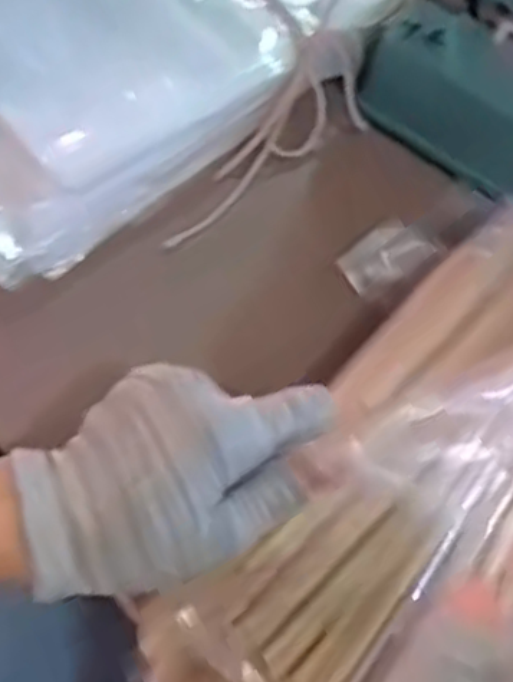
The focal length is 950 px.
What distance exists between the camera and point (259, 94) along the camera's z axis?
525 millimetres

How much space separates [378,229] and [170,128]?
12.7 cm

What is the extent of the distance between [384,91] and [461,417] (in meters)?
0.223

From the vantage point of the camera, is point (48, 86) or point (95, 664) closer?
point (48, 86)

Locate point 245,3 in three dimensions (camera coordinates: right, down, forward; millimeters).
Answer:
(-6, -197, 542)

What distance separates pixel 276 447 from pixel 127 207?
19.3 centimetres

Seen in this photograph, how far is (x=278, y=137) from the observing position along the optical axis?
54.4cm

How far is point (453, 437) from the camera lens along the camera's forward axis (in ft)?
1.315

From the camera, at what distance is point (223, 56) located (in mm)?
520

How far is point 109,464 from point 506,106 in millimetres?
306

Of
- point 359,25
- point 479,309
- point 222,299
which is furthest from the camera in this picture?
point 359,25

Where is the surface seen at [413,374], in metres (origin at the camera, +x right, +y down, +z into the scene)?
(0.069, 0.014, 0.429)

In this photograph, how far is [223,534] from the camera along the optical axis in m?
0.353

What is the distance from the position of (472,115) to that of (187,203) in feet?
0.541

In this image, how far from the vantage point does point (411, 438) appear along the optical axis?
1.320 ft

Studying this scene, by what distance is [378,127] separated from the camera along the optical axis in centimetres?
55.5

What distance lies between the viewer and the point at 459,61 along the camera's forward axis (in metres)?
0.515

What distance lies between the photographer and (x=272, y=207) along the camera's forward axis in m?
0.531

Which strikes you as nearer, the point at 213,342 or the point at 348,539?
the point at 348,539

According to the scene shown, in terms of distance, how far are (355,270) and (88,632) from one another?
245 mm

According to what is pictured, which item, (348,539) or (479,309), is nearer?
(348,539)

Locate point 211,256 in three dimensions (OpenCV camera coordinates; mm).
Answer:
(-24, -46, 513)

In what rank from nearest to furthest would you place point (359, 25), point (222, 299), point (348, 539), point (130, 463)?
point (130, 463)
point (348, 539)
point (222, 299)
point (359, 25)
